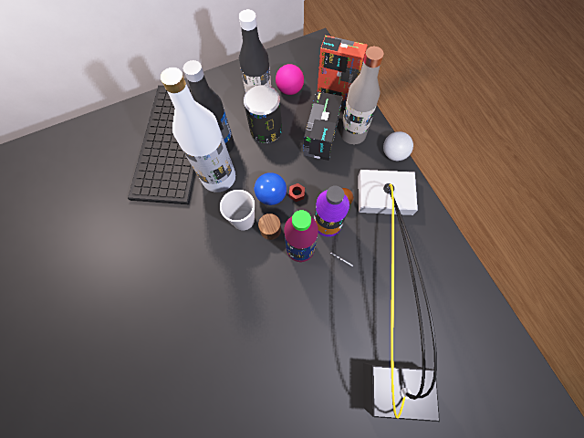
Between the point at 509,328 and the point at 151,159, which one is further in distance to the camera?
the point at 151,159

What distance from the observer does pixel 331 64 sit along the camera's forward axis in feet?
2.308

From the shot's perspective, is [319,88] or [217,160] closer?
[217,160]

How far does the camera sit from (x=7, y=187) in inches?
29.67

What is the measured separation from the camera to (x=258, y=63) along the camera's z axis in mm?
677

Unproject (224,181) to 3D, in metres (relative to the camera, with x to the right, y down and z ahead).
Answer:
(-0.141, -0.078, 0.708)

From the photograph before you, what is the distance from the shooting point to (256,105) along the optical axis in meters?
0.686

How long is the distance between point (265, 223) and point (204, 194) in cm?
16.1

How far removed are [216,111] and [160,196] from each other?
222 mm

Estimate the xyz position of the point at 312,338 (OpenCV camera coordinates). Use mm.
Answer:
(38, 223, 636)

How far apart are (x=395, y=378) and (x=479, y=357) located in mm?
197

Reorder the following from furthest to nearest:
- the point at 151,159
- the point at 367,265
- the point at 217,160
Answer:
1. the point at 151,159
2. the point at 367,265
3. the point at 217,160

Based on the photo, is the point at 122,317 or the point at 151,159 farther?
the point at 151,159

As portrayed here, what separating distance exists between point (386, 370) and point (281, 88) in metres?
0.620

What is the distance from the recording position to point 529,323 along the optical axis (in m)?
1.407

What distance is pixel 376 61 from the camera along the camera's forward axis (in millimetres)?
570

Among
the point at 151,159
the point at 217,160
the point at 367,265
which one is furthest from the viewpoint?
the point at 151,159

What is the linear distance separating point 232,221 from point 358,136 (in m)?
0.336

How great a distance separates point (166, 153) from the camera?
75.8 centimetres

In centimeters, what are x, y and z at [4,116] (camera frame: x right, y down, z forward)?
(-76.2, -27.2, 90.5)

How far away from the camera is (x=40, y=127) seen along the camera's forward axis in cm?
98.1

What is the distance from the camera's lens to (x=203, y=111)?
21.60 inches

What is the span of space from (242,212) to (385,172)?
1.022 ft
